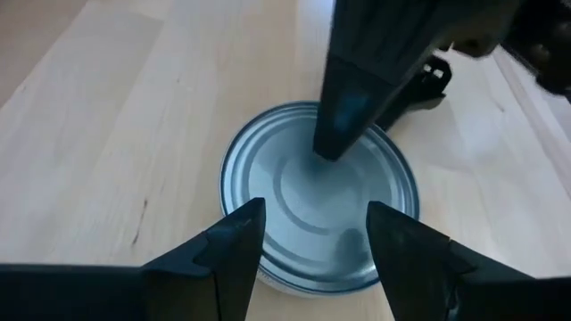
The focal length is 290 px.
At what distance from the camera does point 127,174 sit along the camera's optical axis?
0.386 feet

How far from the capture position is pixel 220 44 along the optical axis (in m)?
0.17

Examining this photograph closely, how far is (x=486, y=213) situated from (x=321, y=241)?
0.12 metres

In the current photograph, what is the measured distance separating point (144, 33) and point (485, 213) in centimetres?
21.7

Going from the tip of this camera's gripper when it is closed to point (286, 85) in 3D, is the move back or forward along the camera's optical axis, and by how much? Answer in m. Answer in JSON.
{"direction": "forward", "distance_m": 0.058}

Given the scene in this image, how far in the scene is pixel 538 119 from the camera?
0.23 meters

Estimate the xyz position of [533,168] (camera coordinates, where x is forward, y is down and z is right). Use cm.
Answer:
(20.0, 0.4, 17.2)

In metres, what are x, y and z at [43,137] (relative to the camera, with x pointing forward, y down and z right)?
(0.114, -0.010, -0.098)

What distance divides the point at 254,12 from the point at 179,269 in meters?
0.18

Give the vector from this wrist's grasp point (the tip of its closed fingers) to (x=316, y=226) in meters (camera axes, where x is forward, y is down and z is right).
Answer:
(0.004, 0.005, 0.001)

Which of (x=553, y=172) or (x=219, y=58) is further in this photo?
(x=553, y=172)

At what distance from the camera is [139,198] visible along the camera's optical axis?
11.5 cm

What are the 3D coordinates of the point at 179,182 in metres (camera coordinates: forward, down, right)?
(0.123, 0.008, -0.046)

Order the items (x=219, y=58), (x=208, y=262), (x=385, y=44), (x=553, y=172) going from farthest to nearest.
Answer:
(x=553, y=172), (x=219, y=58), (x=385, y=44), (x=208, y=262)

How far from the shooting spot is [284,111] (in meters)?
0.13

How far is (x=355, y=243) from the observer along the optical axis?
112mm

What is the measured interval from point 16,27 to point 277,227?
0.15 m

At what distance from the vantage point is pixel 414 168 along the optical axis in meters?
0.17

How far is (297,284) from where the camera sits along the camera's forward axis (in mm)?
101

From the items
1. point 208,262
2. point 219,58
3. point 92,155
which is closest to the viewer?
point 208,262

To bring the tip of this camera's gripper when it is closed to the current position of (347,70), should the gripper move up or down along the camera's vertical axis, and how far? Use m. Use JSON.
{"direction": "up", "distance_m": 0.052}

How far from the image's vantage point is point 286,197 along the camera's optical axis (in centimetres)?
11.7

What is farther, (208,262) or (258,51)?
(258,51)

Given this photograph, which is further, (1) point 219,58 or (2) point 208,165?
(1) point 219,58

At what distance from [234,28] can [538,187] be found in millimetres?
225

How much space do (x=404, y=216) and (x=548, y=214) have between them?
16.1 cm

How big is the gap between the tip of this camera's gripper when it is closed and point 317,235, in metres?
0.009
